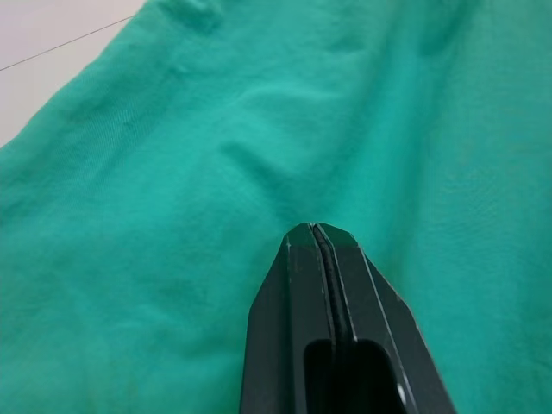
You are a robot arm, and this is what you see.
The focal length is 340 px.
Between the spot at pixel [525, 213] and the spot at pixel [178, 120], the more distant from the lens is the spot at pixel [178, 120].
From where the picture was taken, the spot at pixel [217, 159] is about 4 in away.
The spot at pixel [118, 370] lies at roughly 3 in from the camera.
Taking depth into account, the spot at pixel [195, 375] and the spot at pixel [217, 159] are 2 in apart.
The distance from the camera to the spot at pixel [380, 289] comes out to 3 in.
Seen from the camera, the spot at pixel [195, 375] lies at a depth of 3 in.
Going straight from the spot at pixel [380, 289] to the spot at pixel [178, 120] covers 3 in.
